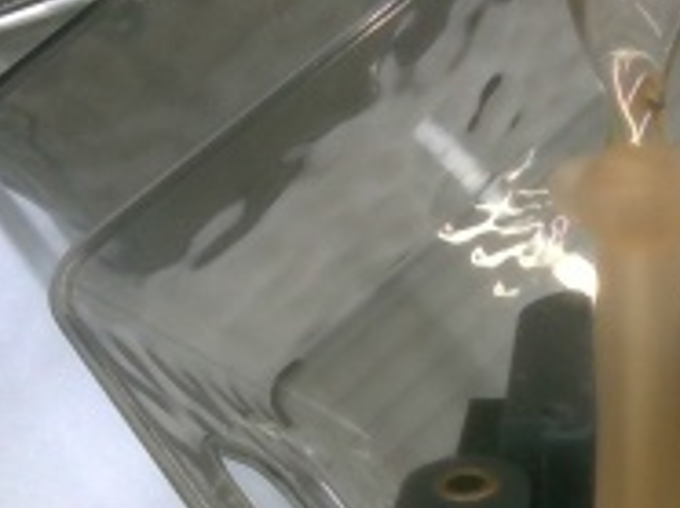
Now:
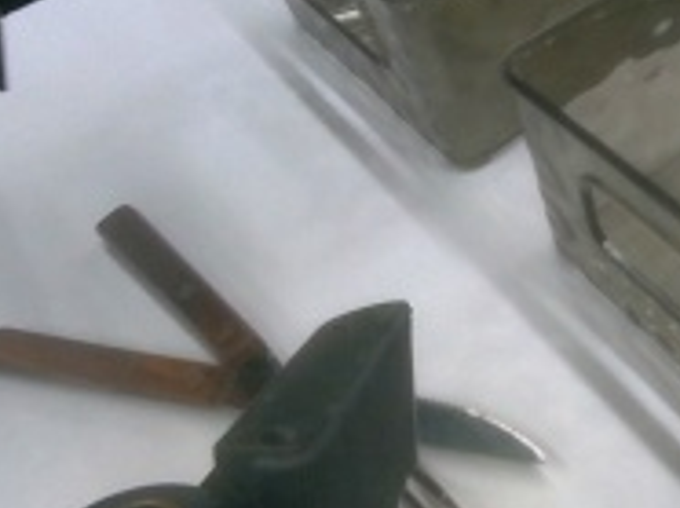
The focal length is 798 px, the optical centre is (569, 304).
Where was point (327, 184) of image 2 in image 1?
out of view
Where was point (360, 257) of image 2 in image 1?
[24, 417]
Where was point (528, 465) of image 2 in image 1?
out of view
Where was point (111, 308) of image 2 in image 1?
out of view
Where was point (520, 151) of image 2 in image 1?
hidden
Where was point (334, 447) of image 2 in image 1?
on the gripper
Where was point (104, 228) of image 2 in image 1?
out of view
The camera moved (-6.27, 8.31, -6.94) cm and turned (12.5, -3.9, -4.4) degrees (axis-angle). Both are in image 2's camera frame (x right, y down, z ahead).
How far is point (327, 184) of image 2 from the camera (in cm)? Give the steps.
Match in image 1: out of view, so can't triangulate
Estimated depth ≈ 30.7 cm
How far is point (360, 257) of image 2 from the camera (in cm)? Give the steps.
Match in image 1: (24, 417)
Lens distortion: small
Corrected for the turn = (24, 417) rotated by (-12.5, 3.9, 4.4) degrees = (62, 552)
Disparity in x = 62 − 360 = -298 px
Pixels from centre = 62 − 569 = -507 px
Depth = (focal length × move right − pixels from centre × move ahead) ÷ disparity = (798 × (-6.27) − (-507) × (-6.94)) ÷ (-298) = (-5003.46 − 3518.58) ÷ (-298) = -8522.04 ÷ (-298) = 28.6 cm
